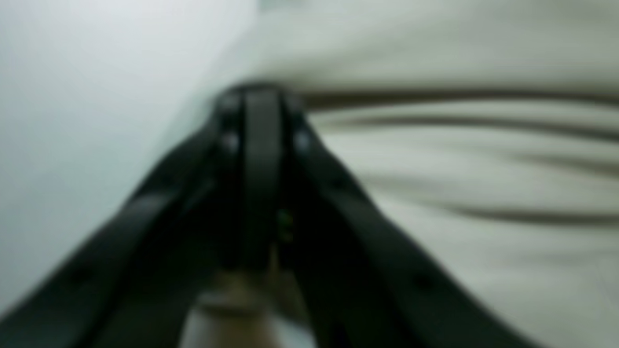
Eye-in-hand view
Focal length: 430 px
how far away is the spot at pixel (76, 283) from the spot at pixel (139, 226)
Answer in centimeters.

1.4 cm.

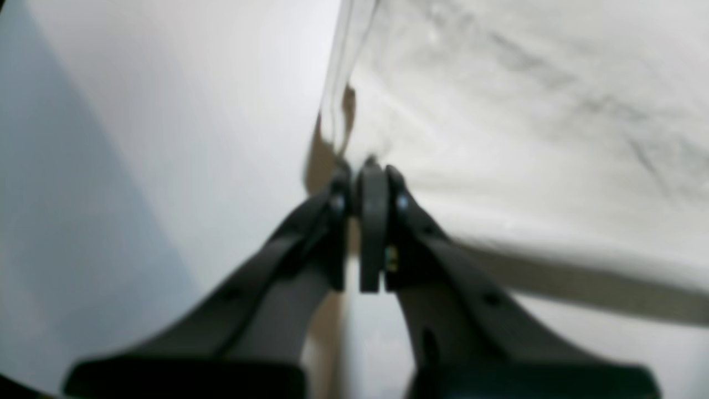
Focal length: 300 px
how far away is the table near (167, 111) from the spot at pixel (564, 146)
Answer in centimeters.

21.5 cm.

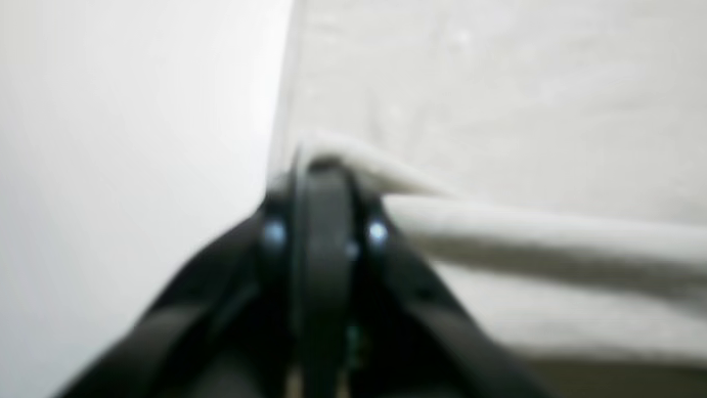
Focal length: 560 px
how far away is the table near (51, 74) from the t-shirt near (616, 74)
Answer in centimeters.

23.5 cm.

